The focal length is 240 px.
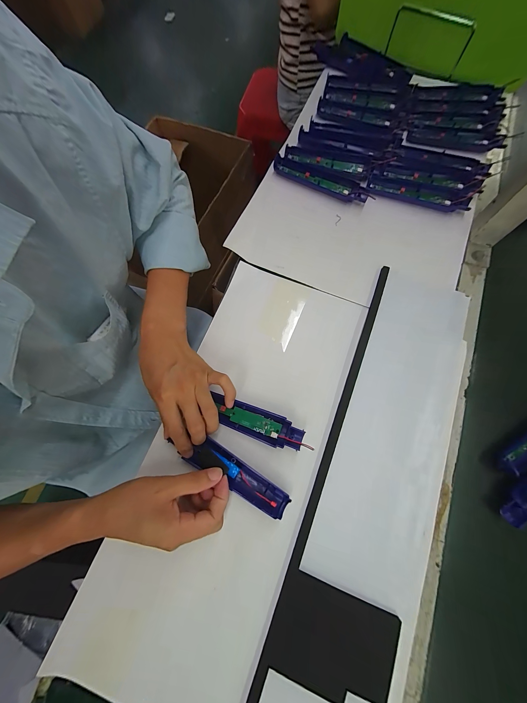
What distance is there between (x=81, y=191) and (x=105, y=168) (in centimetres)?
3.1

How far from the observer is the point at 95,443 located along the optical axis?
348mm

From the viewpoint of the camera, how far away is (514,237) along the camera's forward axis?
0.531 meters

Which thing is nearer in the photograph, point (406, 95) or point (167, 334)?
point (167, 334)

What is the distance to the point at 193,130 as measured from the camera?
0.853m

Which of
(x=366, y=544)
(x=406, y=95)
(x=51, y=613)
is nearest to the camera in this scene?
(x=366, y=544)

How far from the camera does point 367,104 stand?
483mm

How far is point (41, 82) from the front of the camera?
183mm

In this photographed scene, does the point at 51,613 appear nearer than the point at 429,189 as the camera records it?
No

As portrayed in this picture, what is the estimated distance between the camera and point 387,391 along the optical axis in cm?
35.9

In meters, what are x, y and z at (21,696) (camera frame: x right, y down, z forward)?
(-0.663, 0.949, 0.634)

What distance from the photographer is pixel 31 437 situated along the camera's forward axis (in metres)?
0.269

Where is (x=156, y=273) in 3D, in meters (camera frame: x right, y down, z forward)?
(-0.140, -0.100, 0.321)

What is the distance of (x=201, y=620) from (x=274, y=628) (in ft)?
0.323

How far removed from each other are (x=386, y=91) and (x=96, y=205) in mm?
628

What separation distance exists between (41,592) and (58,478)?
65.1cm

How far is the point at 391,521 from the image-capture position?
0.951ft

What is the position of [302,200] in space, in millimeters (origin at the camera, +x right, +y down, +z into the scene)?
(71, -268, 437)

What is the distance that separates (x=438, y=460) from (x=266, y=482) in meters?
0.225

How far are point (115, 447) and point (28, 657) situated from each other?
0.946 m

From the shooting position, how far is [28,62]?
0.177 meters

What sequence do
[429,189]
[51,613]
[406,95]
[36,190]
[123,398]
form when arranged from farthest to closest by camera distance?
[51,613], [406,95], [429,189], [123,398], [36,190]

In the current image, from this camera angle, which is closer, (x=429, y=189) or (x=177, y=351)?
(x=177, y=351)
